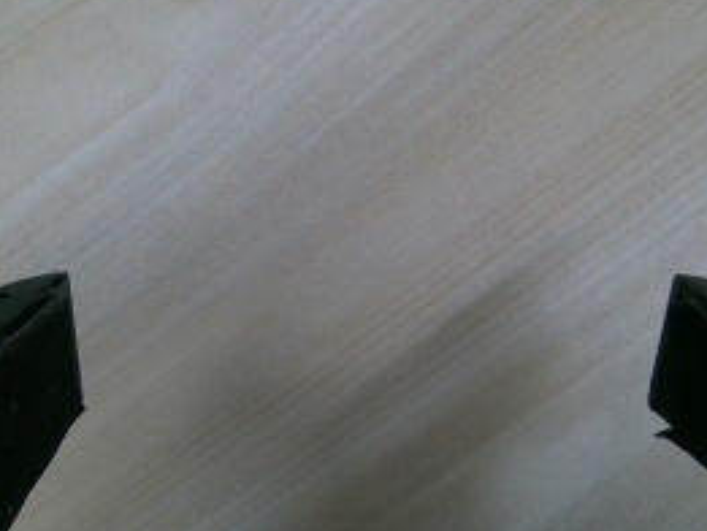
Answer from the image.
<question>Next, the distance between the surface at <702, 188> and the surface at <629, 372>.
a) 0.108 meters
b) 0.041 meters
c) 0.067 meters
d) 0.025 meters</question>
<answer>b</answer>
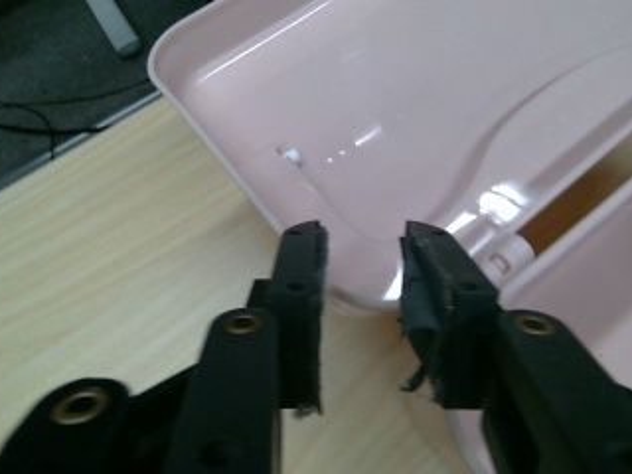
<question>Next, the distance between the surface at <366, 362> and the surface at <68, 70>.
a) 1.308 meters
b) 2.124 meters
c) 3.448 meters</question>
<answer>a</answer>
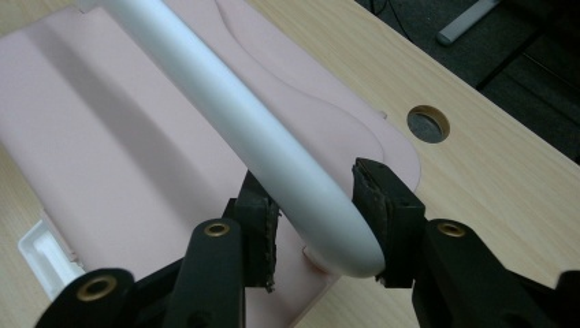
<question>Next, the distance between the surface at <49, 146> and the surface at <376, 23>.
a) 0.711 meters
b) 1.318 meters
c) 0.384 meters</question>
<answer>c</answer>
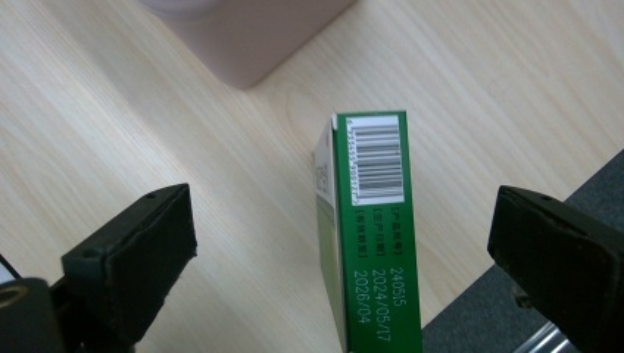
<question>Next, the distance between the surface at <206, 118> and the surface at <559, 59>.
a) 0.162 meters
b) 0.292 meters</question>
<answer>b</answer>
